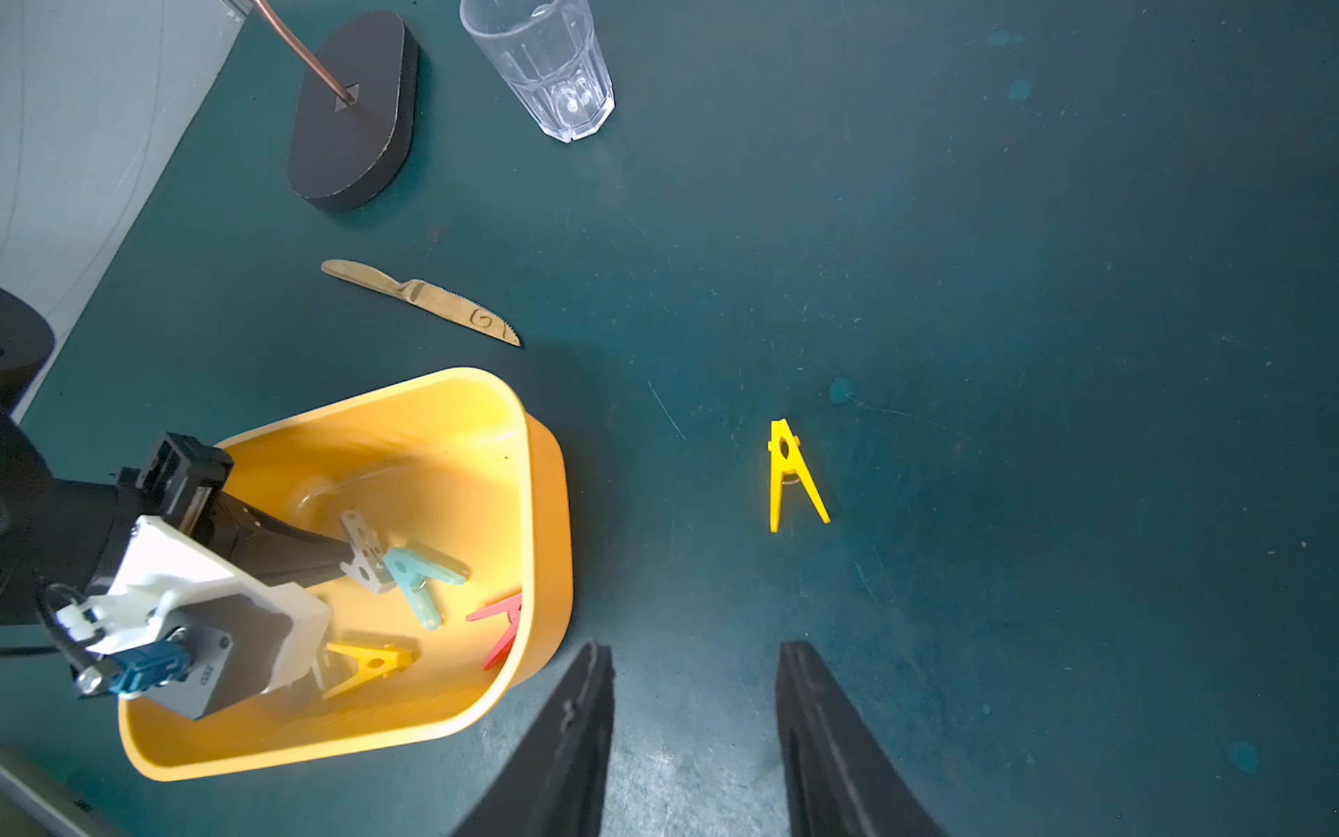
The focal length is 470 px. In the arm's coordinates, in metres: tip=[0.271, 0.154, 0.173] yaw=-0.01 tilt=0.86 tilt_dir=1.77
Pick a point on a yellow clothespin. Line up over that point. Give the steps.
Yellow clothespin: pixel (788, 463)
Where the gripper would land: (759, 640)
Error right in the picture ≈ 0.020 m
Error up in the picture ≈ 0.084 m
Picture right, in the arm's axes = (cos(yaw), sin(yaw)) = (cos(-0.01), sin(-0.01)) = (1.000, -0.010)
Picture up, in the arm's axes = (-sin(yaw), cos(yaw)) = (0.010, 1.000)
Move = error right * picture right + error up * picture up = 0.020 * (1.000, -0.010) + 0.084 * (0.010, 1.000) = (0.021, 0.084) m
Target = tip + move = (0.271, 0.154) + (0.021, 0.084) = (0.292, 0.238) m
Distance to move = sqrt(0.021^2 + 0.084^2) = 0.087 m
Lined up to begin with (within 0.02 m)? 0.087 >= 0.02, so no
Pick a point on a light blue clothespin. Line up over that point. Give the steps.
Light blue clothespin: pixel (411, 568)
Where the gripper would land: (759, 640)
Error right in the picture ≈ -0.212 m
Error up in the picture ≈ 0.033 m
Picture right, in the arm's axes = (cos(yaw), sin(yaw)) = (cos(-0.01), sin(-0.01)) = (1.000, -0.010)
Picture up, in the arm's axes = (-sin(yaw), cos(yaw)) = (0.010, 1.000)
Move = error right * picture right + error up * picture up = -0.212 * (1.000, -0.010) + 0.033 * (0.010, 1.000) = (-0.212, 0.035) m
Target = tip + move = (0.271, 0.154) + (-0.212, 0.035) = (0.059, 0.189) m
Distance to move = sqrt((-0.212)^2 + 0.035^2) = 0.215 m
Lined up to begin with (within 0.02 m)? 0.215 >= 0.02, so no
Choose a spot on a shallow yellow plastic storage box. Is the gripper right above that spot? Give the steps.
Shallow yellow plastic storage box: pixel (434, 455)
Where the gripper would land: (759, 640)
Error right in the picture ≈ -0.214 m
Error up in the picture ≈ 0.103 m
Picture right, in the arm's axes = (cos(yaw), sin(yaw)) = (cos(-0.01), sin(-0.01)) = (1.000, -0.010)
Picture up, in the arm's axes = (-sin(yaw), cos(yaw)) = (0.010, 1.000)
Move = error right * picture right + error up * picture up = -0.214 * (1.000, -0.010) + 0.103 * (0.010, 1.000) = (-0.213, 0.105) m
Target = tip + move = (0.271, 0.154) + (-0.213, 0.105) = (0.058, 0.259) m
Distance to move = sqrt((-0.213)^2 + 0.105^2) = 0.237 m
Lined up (within 0.02 m)? 0.237 >= 0.02, so no
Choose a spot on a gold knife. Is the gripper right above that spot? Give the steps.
Gold knife: pixel (415, 291)
Where the gripper would land: (759, 640)
Error right in the picture ≈ -0.259 m
Error up in the picture ≈ 0.231 m
Picture right, in the arm's axes = (cos(yaw), sin(yaw)) = (cos(-0.01), sin(-0.01)) = (1.000, -0.010)
Picture up, in the arm's axes = (-sin(yaw), cos(yaw)) = (0.010, 1.000)
Move = error right * picture right + error up * picture up = -0.259 * (1.000, -0.010) + 0.231 * (0.010, 1.000) = (-0.257, 0.234) m
Target = tip + move = (0.271, 0.154) + (-0.257, 0.234) = (0.014, 0.388) m
Distance to move = sqrt((-0.257)^2 + 0.234^2) = 0.348 m
Lined up (within 0.02 m)? 0.348 >= 0.02, so no
